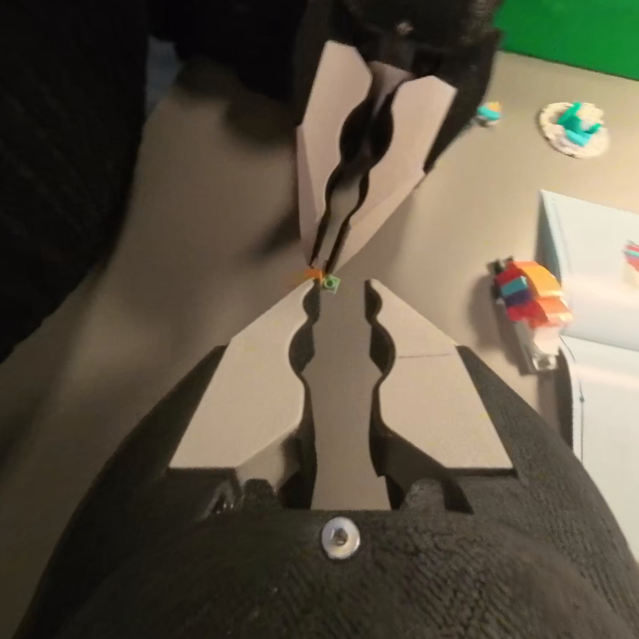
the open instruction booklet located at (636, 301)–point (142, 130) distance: 14.3 in
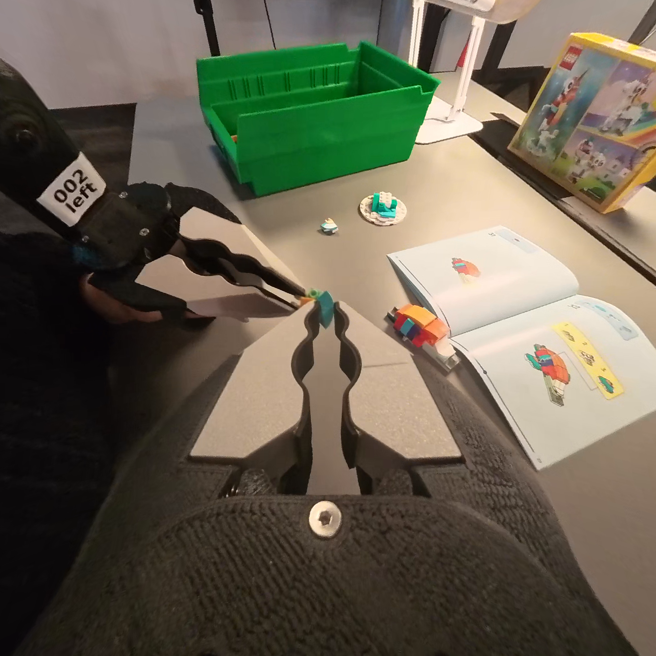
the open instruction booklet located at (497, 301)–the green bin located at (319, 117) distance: 11.7 in
